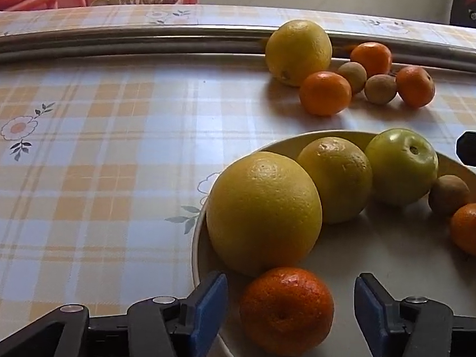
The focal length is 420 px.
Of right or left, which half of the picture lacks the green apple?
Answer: left
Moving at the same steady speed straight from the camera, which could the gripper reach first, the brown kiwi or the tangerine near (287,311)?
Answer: the tangerine
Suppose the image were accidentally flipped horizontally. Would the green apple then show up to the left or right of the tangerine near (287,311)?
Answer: left
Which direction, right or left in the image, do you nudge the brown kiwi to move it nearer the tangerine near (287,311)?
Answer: left
